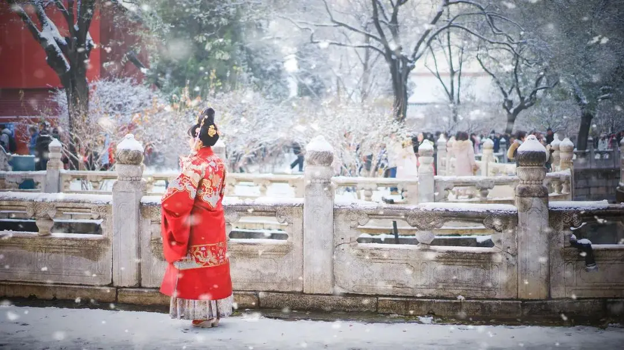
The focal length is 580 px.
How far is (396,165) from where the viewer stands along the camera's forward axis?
48.7ft

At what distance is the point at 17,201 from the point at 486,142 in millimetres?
11343

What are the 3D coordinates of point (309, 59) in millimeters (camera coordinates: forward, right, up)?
(31984, -143, 6345)

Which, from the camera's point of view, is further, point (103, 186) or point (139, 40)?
point (139, 40)

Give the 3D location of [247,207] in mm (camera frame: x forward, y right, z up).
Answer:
(5484, -608, -303)

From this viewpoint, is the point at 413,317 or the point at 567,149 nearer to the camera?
the point at 413,317

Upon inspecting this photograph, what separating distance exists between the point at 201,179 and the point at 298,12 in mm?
20069

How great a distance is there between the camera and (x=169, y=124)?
62.8ft

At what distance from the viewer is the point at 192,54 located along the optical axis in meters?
24.7

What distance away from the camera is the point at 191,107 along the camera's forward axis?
65.4 feet

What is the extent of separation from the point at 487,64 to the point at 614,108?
790 cm

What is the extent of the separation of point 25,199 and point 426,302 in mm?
3977

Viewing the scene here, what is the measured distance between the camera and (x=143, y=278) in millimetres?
5594

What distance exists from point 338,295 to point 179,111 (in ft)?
49.5

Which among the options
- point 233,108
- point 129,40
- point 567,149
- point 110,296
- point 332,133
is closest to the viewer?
point 110,296

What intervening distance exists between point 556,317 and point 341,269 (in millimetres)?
1957

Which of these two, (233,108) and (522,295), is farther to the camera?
(233,108)

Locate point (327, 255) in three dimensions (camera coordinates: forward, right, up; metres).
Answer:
(5.36, 0.15, -0.74)

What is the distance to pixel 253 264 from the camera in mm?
5500

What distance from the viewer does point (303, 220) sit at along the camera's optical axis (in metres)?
5.41

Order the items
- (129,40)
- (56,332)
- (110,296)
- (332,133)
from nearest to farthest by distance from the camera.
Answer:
(56,332), (110,296), (332,133), (129,40)

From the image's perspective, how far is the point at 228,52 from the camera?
24.6 metres

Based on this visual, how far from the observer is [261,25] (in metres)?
25.8
